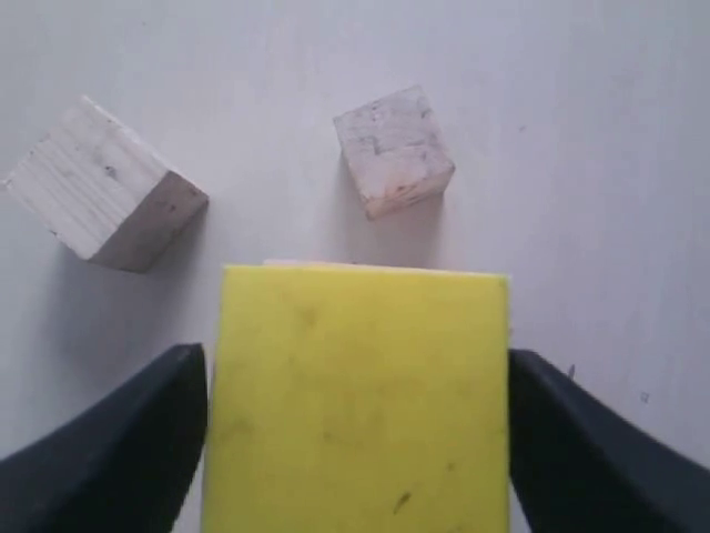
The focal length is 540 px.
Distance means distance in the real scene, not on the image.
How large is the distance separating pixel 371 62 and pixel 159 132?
110mm

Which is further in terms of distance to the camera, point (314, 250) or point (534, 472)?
point (314, 250)

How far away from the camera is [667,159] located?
253mm

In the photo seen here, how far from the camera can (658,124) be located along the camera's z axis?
0.256 m

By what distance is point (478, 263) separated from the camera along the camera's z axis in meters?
0.250

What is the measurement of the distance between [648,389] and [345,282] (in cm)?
18.8

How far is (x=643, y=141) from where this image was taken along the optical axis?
0.255 meters

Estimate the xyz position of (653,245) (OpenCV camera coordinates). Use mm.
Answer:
(135, 2, 247)

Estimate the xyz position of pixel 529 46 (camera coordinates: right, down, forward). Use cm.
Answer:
(8.6, -9.4, 26.6)

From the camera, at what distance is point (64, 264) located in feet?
0.861

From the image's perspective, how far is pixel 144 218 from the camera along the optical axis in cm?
22.4

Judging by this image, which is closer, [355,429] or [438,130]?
[355,429]

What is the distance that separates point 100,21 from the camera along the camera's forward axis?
0.282 metres

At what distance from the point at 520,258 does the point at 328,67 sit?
5.14 inches

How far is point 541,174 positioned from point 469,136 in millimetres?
38

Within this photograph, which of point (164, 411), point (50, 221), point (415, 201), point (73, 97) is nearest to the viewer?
point (164, 411)

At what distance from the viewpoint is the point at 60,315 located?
0.259 metres

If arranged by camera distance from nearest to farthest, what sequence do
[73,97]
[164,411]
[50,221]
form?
[164,411] < [50,221] < [73,97]

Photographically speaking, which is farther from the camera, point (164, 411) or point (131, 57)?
point (131, 57)

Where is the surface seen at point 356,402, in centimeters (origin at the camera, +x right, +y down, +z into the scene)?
(0.1, 3.1, 10.7)

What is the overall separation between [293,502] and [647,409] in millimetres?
191

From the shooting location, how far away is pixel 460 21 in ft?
0.886
